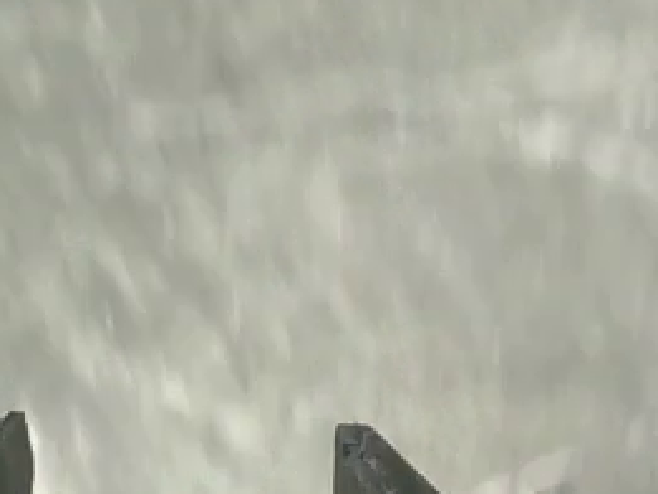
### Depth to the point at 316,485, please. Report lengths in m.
0.393 m.

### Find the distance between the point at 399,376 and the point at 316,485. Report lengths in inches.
2.0 in.

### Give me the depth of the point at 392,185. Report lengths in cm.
42.9 cm.

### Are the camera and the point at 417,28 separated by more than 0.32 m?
Yes.

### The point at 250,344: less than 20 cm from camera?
No.

